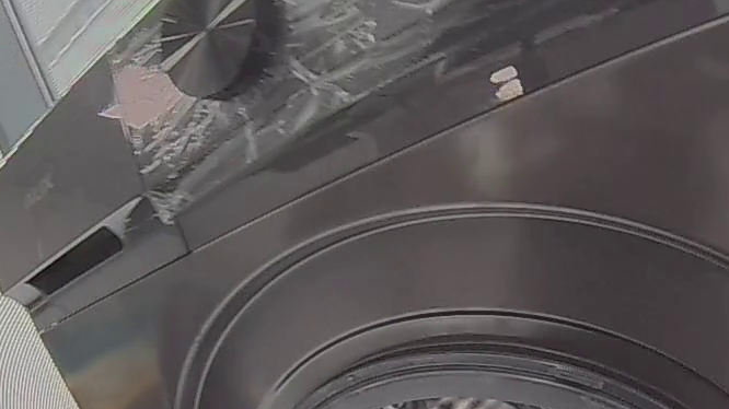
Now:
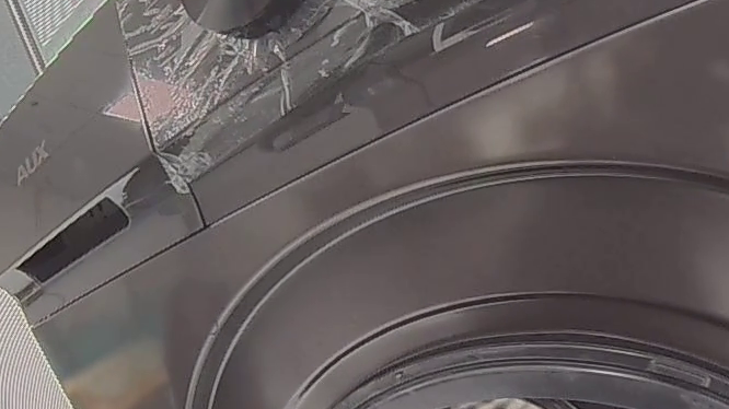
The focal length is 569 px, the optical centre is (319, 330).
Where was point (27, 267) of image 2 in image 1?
[35, 282]
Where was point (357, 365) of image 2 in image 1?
[321, 370]
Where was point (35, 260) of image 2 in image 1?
[42, 276]
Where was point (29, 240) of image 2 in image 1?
[35, 257]
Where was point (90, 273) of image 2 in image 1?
[90, 288]
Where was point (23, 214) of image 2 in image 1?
[30, 235]
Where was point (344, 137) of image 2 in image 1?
[302, 182]
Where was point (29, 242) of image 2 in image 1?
[36, 259]
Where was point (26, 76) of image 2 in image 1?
[24, 80]
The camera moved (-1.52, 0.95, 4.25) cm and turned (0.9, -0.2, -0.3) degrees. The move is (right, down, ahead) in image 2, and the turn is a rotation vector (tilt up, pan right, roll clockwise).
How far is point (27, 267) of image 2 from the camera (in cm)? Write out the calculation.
In image 1: (35, 282)
Lens distortion: too large to triangulate
Depth ≈ 33.5 cm
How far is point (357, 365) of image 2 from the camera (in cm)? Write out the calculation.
In image 1: (321, 370)
Lens distortion: small
Corrected for the turn = (321, 370) rotated by (-0.9, 0.2, 0.3) degrees = (323, 379)
Disparity in x = 323 - 357 = -34 px
Pixels from centre = 323 - 319 = 4 px
Depth = (focal length · move right - pixels from centre · move ahead) / disparity = (569 · (-1.52) - 4 · 4.25) / (-34) = (-864.88 - 17) / (-34) = -881.88 / (-34) = 25.9 cm
